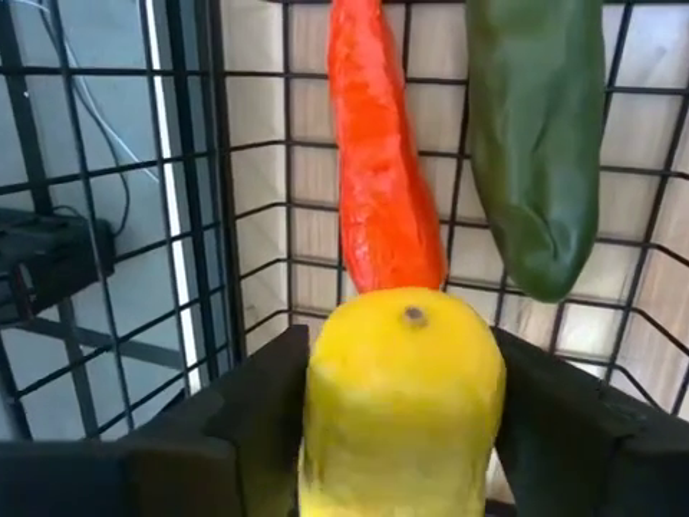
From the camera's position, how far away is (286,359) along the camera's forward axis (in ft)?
0.282

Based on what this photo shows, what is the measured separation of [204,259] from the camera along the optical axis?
0.221m

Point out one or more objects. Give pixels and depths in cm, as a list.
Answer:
- yellow lemon (404,395): 7.4 cm

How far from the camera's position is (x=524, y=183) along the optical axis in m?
0.155

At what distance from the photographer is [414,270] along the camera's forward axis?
6.87 inches

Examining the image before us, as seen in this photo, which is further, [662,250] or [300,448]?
[662,250]

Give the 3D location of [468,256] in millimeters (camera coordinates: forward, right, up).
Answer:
(206, 55, 1)

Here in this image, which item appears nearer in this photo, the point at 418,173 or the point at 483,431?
the point at 483,431

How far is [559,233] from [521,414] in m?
0.097

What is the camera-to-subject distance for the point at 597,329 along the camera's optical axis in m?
0.198

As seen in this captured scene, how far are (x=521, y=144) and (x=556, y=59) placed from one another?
0.026 m

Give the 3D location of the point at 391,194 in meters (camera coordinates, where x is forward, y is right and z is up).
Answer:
(0.170, 0.017, 0.023)

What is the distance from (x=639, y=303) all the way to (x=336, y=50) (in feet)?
0.518

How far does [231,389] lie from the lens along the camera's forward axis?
0.237 ft

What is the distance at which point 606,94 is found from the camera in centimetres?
16.7

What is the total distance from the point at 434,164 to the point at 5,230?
4.530 feet

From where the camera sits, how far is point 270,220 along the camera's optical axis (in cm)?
22.6
